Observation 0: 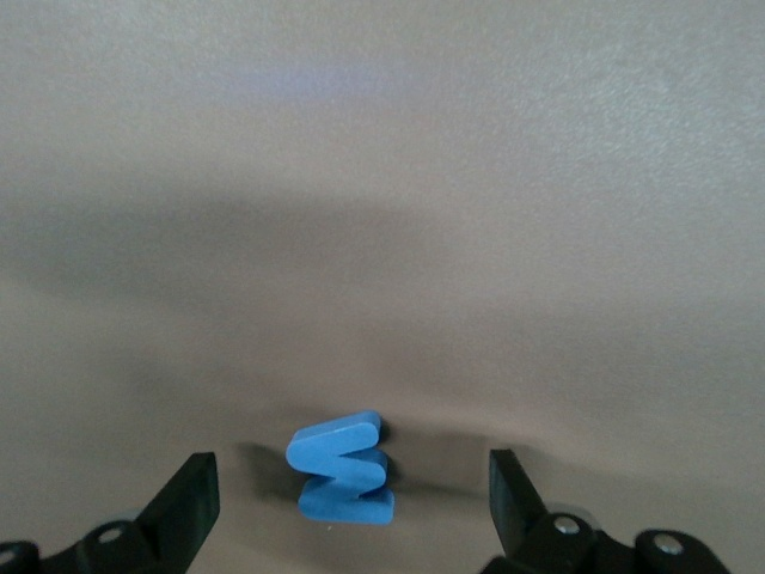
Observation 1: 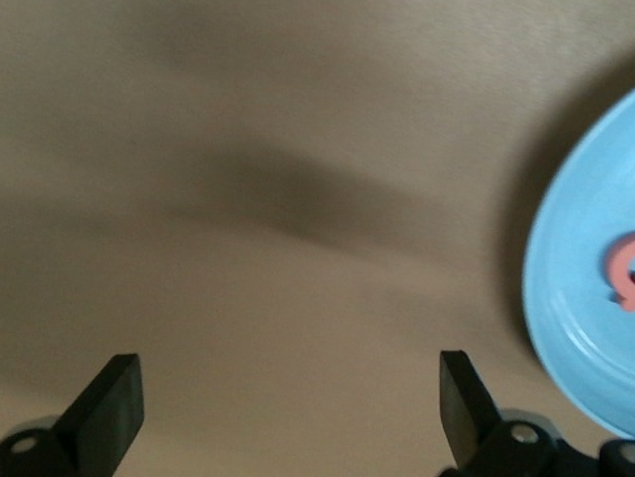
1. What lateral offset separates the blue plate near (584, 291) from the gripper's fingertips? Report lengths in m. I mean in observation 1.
right: 0.132
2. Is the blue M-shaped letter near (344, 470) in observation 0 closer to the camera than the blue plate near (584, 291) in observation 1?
yes
